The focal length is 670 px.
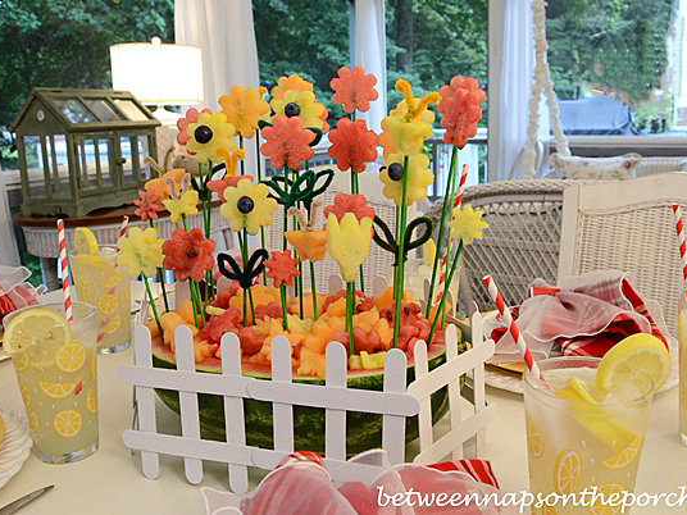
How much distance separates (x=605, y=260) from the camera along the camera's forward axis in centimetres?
139

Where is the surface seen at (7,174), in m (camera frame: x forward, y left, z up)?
(3.06, 1.52, 0.37)

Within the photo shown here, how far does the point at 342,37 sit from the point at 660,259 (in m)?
4.89

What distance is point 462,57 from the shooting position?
586 cm

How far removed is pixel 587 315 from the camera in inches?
37.4

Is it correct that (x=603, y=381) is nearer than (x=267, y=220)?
Yes

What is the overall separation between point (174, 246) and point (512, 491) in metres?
0.44

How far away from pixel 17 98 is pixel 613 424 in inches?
127

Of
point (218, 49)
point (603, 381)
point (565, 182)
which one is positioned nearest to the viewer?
point (603, 381)

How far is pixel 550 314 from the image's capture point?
0.97 metres

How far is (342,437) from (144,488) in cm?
22

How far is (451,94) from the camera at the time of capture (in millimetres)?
707

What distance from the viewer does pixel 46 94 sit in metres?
2.34

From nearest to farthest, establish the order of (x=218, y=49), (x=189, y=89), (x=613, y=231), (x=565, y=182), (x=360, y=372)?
(x=360, y=372)
(x=613, y=231)
(x=565, y=182)
(x=189, y=89)
(x=218, y=49)

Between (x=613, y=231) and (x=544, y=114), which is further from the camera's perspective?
(x=544, y=114)

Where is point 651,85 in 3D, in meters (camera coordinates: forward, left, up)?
(5.03, -2.34, 1.31)

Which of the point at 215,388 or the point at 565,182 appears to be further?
the point at 565,182

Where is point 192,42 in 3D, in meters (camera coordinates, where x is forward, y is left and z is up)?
(3.63, 0.81, 1.16)

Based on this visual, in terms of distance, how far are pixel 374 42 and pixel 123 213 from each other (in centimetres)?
346

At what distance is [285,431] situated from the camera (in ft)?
2.25

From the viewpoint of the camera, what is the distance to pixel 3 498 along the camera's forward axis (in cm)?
69

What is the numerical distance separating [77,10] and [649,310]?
10.4 feet

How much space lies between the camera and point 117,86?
2.85 meters
